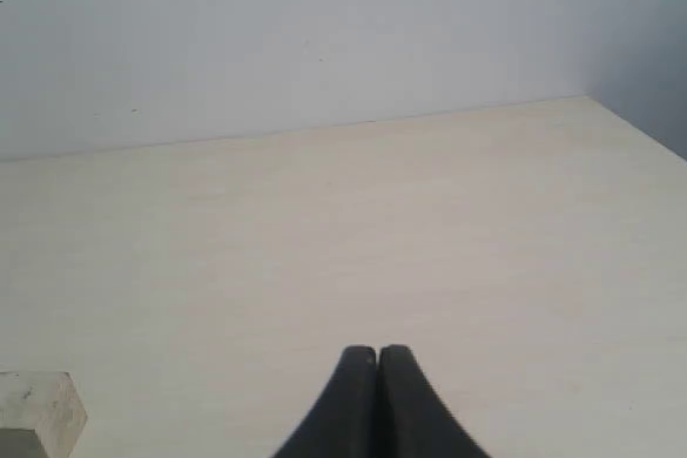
What is the current distance between the fingertips and the smallest cube (m)? Number only.
Answer:
0.250
